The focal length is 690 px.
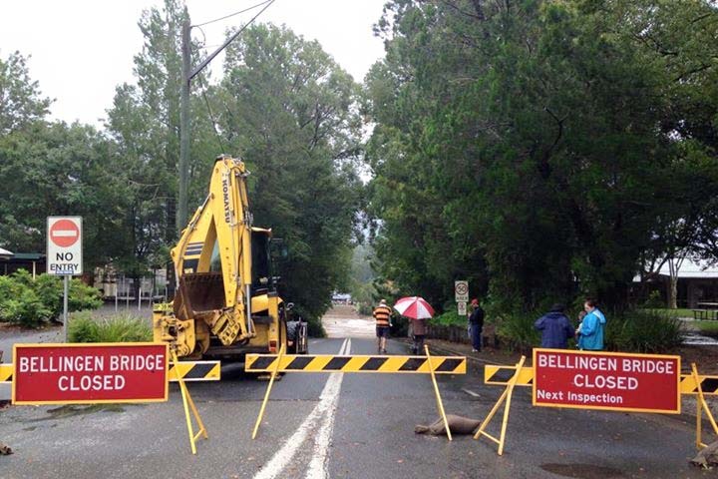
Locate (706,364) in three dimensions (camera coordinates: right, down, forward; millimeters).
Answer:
(7777, 2800, 15414)

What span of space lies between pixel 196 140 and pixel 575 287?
2430cm

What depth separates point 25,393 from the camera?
7.48 metres

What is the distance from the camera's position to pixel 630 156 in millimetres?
15375

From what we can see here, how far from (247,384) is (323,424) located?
4.37 meters

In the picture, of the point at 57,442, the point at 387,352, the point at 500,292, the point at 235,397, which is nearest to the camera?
the point at 57,442

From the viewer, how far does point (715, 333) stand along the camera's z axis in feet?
81.4

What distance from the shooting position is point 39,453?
7.44 m

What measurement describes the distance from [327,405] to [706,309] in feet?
134

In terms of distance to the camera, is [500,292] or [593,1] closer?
[593,1]

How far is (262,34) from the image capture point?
4053cm

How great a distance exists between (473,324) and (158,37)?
30198mm

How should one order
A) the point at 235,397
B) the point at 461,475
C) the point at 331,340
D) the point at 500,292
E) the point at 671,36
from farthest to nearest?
the point at 331,340 > the point at 500,292 > the point at 671,36 > the point at 235,397 > the point at 461,475

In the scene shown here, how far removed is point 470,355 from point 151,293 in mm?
33174

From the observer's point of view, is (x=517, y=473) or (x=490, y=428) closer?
(x=517, y=473)

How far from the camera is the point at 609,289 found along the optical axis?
19109 mm

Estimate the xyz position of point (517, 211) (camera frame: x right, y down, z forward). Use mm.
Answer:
(3919, -705, 17078)

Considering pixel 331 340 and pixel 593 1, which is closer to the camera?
pixel 593 1

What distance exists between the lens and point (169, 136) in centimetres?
4278

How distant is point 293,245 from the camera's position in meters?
38.8

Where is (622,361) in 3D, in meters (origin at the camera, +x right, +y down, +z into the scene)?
(3.01, 1.39, 7.86)

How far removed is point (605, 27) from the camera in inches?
625

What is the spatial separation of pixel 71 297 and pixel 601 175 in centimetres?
1756
